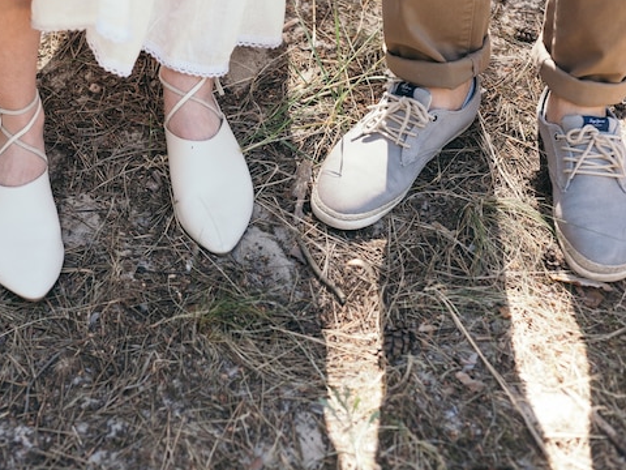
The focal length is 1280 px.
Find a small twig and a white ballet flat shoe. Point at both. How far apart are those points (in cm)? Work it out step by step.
Small twig: at (497, 377), depth ≈ 123.7 cm
White ballet flat shoe: at (18, 218), depth ≈ 130.2 cm
Offset across the image ≈ 49.8 cm
Depth offset = 130.2 - 123.7 = 6.5 cm
Distance = sqrt(offset across the image^2 + depth offset^2) = sqrt(49.8^2 + 6.5^2) = 50.2 cm
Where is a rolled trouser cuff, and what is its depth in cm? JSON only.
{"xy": [582, 85], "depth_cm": 133.3}
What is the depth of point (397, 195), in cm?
136.5
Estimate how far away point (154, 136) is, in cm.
143.8
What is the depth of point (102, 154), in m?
1.422
